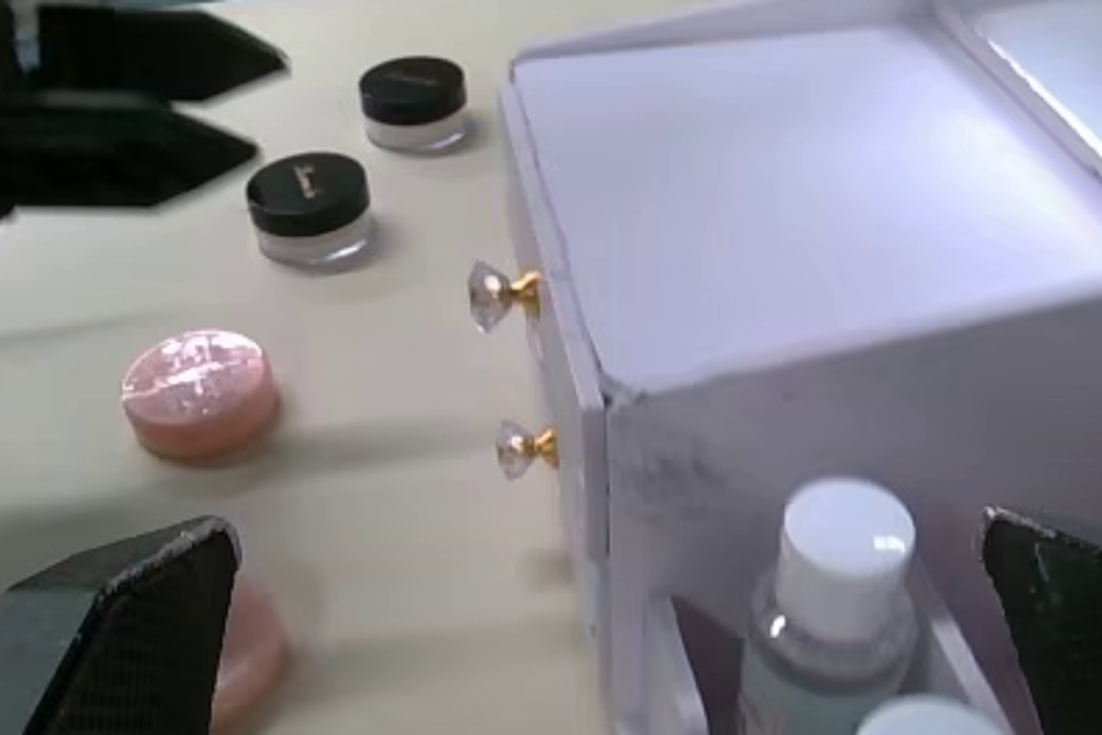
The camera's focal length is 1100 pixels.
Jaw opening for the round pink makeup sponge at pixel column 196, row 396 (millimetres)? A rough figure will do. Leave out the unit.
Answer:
52
